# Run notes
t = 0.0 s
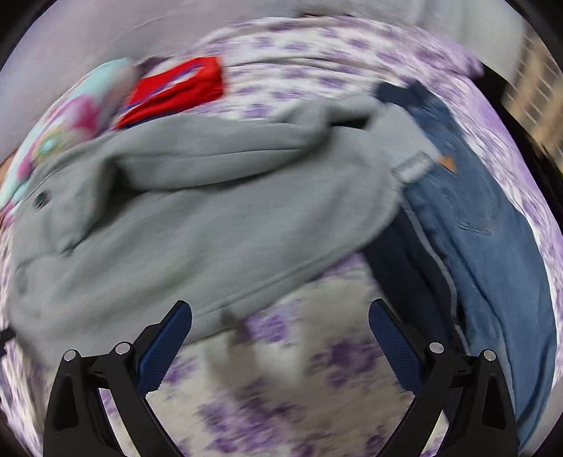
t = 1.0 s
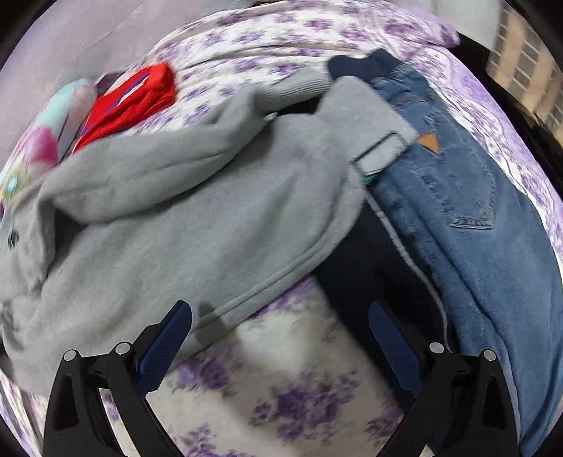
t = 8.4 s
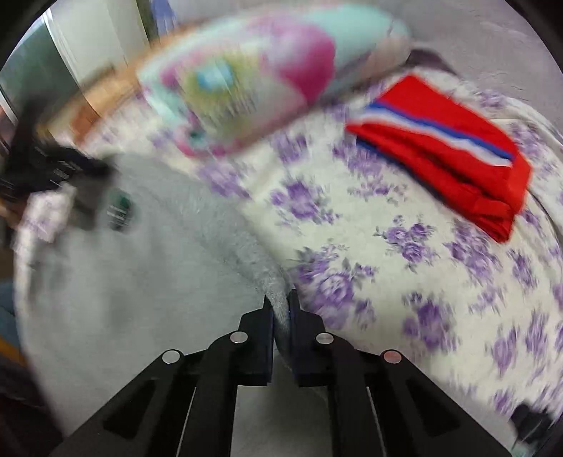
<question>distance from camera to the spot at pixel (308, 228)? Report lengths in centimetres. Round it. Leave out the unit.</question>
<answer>19</answer>
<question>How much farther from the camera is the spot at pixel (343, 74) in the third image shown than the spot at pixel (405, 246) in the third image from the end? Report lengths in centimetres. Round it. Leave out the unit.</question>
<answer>5</answer>
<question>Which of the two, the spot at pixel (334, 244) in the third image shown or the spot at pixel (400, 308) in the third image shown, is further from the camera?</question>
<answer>spot at pixel (334, 244) in the third image shown</answer>
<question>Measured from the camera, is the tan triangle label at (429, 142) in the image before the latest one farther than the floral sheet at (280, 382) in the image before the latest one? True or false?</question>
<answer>True.</answer>
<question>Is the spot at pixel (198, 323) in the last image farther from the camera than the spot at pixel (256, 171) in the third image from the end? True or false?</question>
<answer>False.</answer>
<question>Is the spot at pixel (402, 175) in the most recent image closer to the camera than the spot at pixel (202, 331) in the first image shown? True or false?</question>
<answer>False.</answer>
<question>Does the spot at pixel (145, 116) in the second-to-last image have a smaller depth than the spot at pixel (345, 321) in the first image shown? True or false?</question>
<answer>False.</answer>
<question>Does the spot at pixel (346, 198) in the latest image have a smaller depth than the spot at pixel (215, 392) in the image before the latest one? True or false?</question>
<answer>False.</answer>
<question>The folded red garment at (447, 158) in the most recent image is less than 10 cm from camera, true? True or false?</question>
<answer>False.</answer>
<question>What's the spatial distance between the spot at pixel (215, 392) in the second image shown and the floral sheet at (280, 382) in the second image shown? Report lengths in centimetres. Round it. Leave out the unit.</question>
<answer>4</answer>
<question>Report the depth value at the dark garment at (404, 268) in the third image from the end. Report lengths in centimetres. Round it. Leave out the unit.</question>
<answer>17</answer>
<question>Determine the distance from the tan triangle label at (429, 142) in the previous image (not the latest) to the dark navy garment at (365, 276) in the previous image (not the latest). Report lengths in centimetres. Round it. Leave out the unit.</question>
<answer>14</answer>
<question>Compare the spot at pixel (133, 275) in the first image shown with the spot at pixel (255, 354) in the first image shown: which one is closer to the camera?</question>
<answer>spot at pixel (255, 354) in the first image shown</answer>
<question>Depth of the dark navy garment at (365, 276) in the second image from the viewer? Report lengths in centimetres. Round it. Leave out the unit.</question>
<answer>14</answer>
